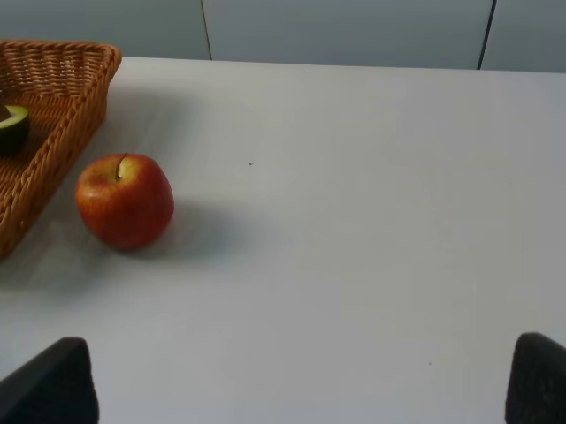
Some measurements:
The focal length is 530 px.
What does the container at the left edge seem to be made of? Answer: Woven brown wicker
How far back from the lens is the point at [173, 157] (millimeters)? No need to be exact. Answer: I'd estimate 561 mm.
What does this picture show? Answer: A red apple sits on a white surface beside a brown wicker basket that holds what looks like a cut avocado, with dark gripper tips at the lower corners.
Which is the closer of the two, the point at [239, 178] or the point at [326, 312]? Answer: Looks like the point at [326, 312].
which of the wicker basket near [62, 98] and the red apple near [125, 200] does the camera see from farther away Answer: That's the wicker basket.
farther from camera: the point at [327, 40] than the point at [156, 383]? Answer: yes
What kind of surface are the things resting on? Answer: They are on a plain, smooth white tabletop.
